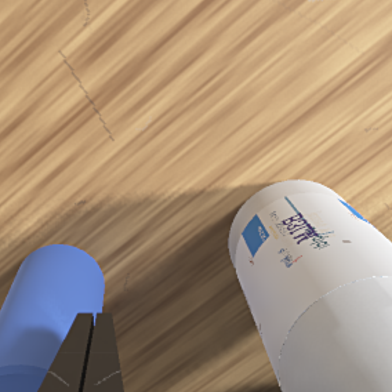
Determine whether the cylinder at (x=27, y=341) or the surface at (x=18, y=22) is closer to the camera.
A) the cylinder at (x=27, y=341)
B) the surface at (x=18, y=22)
A)
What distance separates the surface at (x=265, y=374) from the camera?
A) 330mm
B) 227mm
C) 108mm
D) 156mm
B)
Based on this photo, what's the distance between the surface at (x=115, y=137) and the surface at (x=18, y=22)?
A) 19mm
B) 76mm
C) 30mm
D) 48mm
D)
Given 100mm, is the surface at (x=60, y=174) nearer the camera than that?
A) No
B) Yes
A)
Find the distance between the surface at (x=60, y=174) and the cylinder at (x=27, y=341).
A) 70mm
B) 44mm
A)
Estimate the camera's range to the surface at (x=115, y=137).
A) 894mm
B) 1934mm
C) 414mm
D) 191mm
D)
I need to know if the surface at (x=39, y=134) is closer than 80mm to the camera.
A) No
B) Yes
A)
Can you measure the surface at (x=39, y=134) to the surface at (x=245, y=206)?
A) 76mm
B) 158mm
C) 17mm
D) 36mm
A)
